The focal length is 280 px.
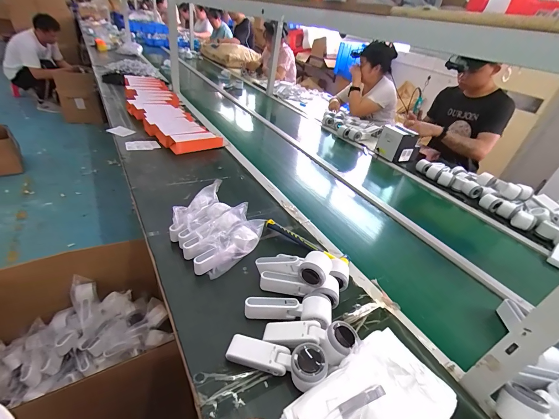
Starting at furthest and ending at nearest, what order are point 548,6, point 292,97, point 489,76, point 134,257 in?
point 292,97
point 489,76
point 134,257
point 548,6

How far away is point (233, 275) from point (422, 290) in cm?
46.8

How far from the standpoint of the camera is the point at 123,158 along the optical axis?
3.163 ft

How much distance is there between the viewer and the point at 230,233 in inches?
25.28

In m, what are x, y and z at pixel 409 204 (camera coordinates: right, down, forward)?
(0.887, -0.033, 1.891)

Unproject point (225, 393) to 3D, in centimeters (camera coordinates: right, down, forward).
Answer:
(-8.5, 28.7, 43.3)

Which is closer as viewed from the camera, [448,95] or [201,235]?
[201,235]

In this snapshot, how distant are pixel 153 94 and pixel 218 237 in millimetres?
1357

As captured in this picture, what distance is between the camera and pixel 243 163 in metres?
1.122

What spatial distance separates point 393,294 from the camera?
0.668 metres

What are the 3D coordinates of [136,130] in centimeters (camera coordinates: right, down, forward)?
(-61.8, -34.5, 120.2)

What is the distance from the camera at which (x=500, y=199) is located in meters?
1.046

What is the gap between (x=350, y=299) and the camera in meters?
0.621

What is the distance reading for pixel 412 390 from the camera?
426 mm

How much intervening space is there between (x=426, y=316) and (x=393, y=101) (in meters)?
1.615

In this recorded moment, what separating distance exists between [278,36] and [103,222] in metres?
1.696

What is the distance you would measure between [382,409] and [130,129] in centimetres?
131.5

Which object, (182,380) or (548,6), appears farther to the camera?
(182,380)

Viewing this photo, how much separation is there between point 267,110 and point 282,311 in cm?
190.4

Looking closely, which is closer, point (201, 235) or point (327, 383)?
point (327, 383)

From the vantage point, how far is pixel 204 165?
41.35 inches

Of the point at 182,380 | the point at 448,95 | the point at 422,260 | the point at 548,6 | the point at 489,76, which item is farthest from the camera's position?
the point at 448,95

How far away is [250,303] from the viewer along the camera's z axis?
1.752 feet
